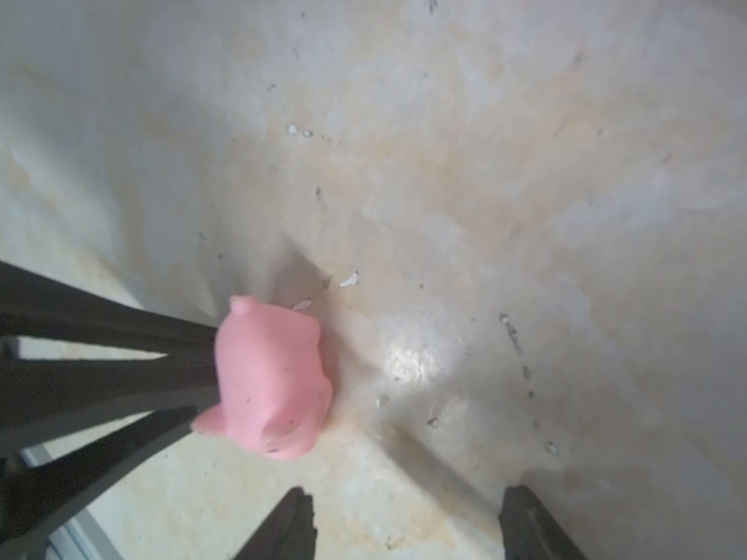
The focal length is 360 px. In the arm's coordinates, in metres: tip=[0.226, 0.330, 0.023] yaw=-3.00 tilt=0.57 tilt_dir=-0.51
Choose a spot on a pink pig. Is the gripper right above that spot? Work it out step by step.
Pink pig: at (272, 381)
Going straight down, the gripper lands at: (445, 468)
Offset right in the image ≈ -0.041 m
Offset up in the image ≈ 0.025 m
Image right, in the arm's axes = (cos(yaw), sin(yaw)) = (cos(-3.00), sin(-3.00)) = (-0.990, -0.141)
Image up, in the arm's axes = (-sin(yaw), cos(yaw)) = (0.141, -0.990)
Move = offset right · image right + offset up · image up = -0.041 · (-0.990, -0.141) + 0.025 · (0.141, -0.990) = (0.044, -0.019) m
Target = tip + move = (0.226, 0.330) + (0.044, -0.019) = (0.270, 0.311) m
Distance to move = √(0.044² + (-0.019)²) = 0.048 m
Lined up (within 0.02 m)? 0.048 ≥ 0.02, so no
